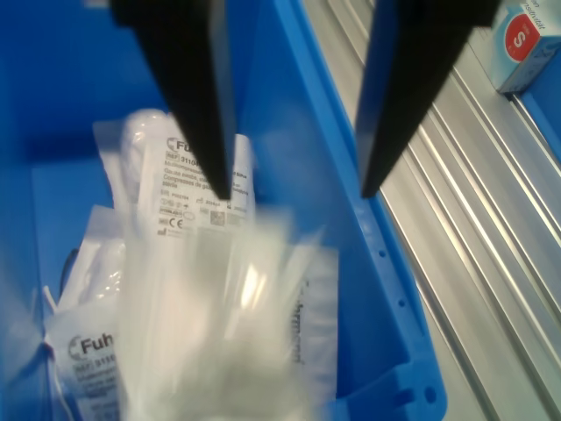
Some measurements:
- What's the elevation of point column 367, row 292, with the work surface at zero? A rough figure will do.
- roughly 11 cm
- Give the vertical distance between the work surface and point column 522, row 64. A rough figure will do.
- roughly 3 cm
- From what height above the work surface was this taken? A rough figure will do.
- roughly 29 cm
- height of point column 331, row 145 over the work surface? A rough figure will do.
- roughly 12 cm
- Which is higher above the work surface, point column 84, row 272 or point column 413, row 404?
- point column 413, row 404
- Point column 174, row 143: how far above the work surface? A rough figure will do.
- roughly 5 cm
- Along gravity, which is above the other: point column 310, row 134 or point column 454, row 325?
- point column 310, row 134
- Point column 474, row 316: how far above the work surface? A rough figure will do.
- roughly 0 cm
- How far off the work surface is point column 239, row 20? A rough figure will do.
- roughly 9 cm
